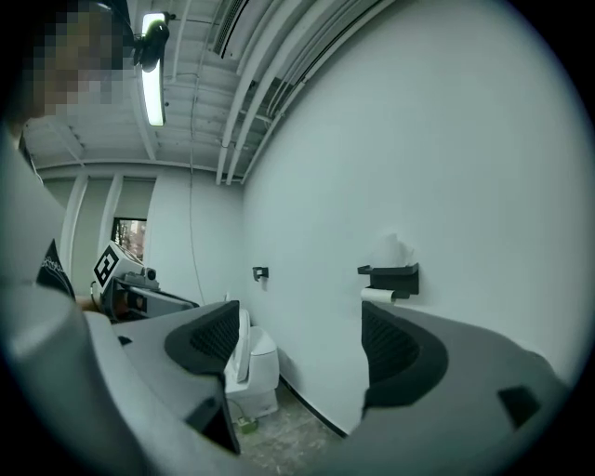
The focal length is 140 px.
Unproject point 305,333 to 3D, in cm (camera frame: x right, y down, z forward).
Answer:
(4.5, 58.6, 74.7)

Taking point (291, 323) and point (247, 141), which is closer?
point (291, 323)

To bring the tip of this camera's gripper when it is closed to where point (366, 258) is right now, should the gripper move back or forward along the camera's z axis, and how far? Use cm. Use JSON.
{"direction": "forward", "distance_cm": 38.7}

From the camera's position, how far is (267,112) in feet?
3.867

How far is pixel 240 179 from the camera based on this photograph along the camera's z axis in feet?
7.565

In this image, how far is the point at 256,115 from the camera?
45.33 inches

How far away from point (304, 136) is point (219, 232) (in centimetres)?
192.0

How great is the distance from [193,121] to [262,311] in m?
2.482

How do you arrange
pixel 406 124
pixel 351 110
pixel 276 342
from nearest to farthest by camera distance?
1. pixel 406 124
2. pixel 351 110
3. pixel 276 342

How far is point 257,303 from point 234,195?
1.875 metres

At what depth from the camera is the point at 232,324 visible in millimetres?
72

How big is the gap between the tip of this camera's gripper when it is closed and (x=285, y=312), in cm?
98.9

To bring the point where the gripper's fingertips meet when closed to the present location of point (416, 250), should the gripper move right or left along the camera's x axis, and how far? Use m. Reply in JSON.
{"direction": "right", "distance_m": 0.365}

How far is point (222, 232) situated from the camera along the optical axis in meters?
2.143

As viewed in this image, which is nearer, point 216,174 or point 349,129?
point 349,129

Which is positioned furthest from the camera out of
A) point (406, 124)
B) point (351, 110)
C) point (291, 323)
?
point (291, 323)

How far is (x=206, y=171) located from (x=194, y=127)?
35.37 inches

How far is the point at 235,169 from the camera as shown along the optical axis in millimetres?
2178

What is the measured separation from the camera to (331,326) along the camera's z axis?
1.951 ft

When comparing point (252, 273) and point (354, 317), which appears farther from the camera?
point (252, 273)

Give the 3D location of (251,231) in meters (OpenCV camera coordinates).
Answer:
(-0.621, -0.067, 1.822)

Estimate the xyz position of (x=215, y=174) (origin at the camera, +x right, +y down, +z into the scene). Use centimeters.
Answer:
(-152.0, -113.5, 224.6)

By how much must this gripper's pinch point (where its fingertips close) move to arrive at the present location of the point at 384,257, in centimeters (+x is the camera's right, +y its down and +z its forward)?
(30.4, 2.3, 32.9)

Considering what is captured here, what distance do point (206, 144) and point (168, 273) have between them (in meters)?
1.991

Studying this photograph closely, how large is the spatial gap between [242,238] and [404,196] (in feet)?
7.585

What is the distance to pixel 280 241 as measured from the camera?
42.73 inches

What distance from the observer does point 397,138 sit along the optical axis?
0.386 m
